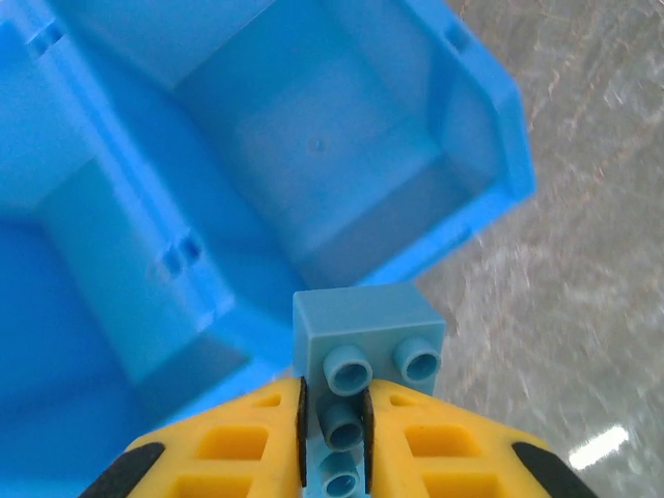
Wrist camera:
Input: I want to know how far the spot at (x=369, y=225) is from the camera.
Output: 27.3 cm.
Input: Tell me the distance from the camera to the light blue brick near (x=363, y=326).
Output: 8.3 cm.
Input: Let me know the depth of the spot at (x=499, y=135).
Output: 17.1 cm.
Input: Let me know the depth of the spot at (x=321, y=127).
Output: 28.5 cm.
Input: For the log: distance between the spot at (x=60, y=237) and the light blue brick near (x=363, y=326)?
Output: 32.9 cm.
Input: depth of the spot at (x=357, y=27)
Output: 25.2 cm.
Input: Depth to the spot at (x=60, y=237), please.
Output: 32.2 cm.
